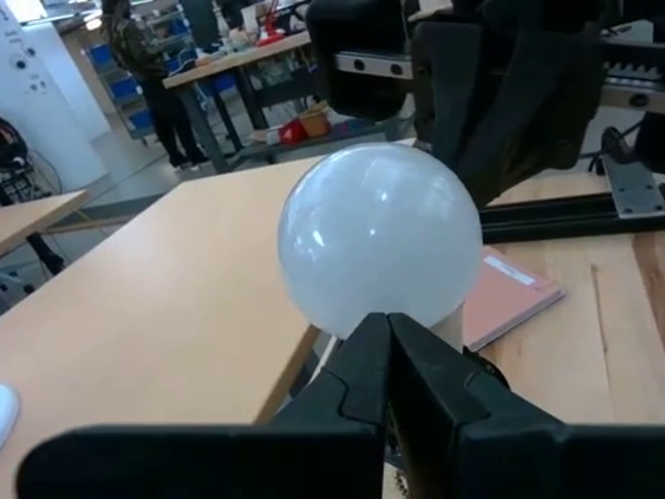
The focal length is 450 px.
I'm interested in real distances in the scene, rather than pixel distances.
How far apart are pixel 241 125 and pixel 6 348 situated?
287.4cm

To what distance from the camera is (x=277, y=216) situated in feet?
2.892

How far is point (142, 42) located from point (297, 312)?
357.1cm

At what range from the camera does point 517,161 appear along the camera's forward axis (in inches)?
6.74

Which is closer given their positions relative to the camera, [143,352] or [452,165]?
[452,165]

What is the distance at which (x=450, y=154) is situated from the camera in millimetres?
159

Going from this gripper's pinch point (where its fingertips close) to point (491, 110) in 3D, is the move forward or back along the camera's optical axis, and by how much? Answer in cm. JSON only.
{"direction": "forward", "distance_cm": 5.1}

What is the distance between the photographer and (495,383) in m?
0.068

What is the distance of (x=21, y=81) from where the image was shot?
148.38 inches

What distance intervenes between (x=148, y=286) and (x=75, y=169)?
3932 mm

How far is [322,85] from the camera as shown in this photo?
234 millimetres

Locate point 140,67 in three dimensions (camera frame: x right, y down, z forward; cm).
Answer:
(-144.9, -137.8, 343.2)

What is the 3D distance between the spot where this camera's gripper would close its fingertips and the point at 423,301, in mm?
14

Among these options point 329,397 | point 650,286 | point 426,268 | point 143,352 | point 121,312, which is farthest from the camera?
point 121,312

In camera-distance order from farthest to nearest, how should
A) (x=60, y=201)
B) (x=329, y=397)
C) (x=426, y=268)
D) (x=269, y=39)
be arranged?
(x=269, y=39) → (x=60, y=201) → (x=426, y=268) → (x=329, y=397)

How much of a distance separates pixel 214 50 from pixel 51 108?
6.923 ft

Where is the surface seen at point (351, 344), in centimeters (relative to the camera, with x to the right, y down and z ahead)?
(0.4, 1.8, 8.4)

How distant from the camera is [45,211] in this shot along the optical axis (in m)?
1.396

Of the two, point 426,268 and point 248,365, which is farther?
point 248,365

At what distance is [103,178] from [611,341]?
188.47 inches

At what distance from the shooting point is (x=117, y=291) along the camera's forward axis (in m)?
0.825

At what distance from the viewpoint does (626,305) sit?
421 millimetres

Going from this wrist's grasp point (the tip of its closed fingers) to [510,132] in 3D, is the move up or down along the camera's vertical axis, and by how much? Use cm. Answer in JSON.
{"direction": "up", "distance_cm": 6.1}

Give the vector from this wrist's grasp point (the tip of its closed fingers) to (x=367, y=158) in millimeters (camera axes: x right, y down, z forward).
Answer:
(-3, -46, 20)

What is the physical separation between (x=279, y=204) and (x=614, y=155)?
1.973 ft

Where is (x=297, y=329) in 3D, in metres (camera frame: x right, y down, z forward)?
(-0.043, 0.099, 0.558)

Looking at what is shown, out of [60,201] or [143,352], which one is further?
[60,201]
